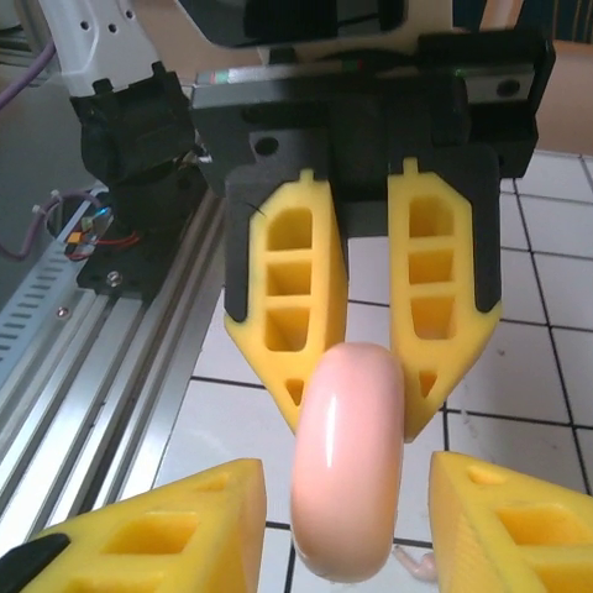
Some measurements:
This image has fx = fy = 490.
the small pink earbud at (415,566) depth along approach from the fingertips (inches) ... 5.0
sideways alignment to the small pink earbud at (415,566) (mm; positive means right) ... +48
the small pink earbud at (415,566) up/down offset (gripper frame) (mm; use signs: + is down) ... +209
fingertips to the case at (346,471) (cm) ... 0.9
